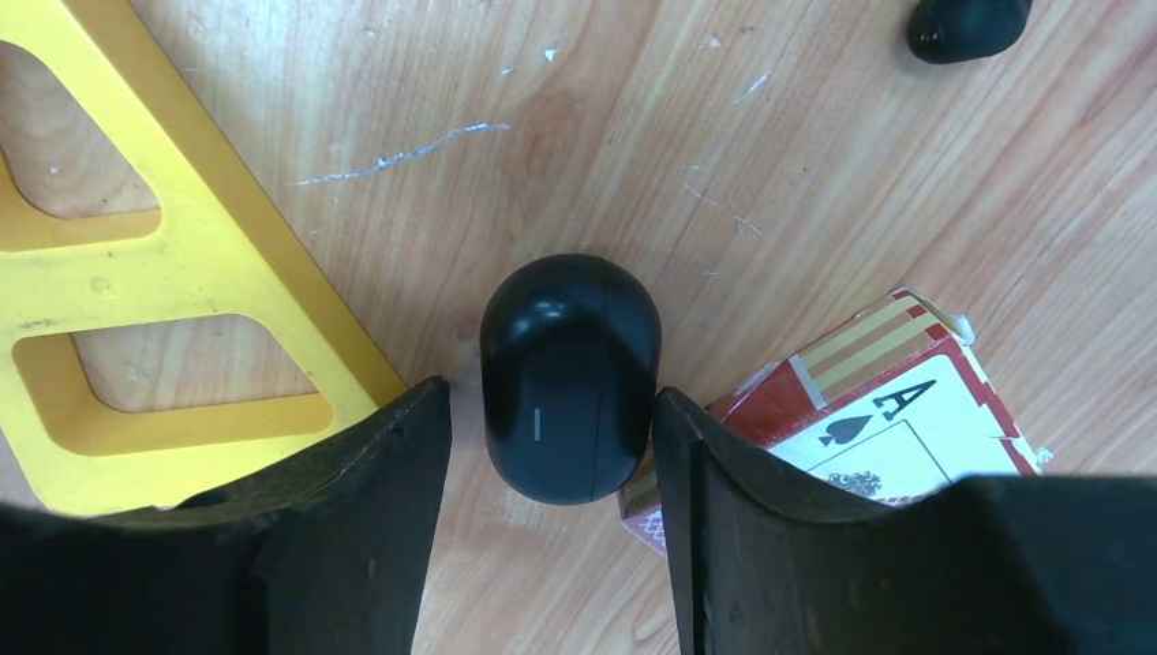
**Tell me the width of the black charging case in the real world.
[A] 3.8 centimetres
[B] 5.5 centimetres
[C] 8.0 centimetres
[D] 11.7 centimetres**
A

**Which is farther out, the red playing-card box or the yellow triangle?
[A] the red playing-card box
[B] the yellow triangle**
A

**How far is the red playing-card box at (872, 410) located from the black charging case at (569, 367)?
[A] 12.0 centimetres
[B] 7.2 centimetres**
B

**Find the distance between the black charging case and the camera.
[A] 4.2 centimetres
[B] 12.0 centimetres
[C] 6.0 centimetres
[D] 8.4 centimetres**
B

